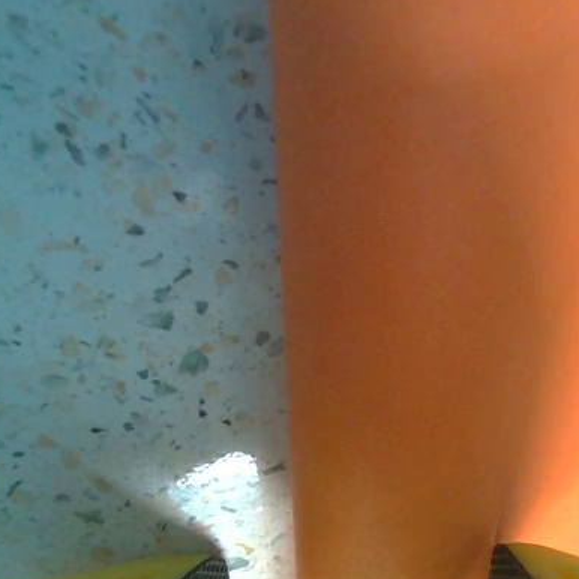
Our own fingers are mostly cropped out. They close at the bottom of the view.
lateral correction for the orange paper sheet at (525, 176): right
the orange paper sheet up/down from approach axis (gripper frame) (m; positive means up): 0.059
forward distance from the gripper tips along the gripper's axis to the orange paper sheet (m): 0.014
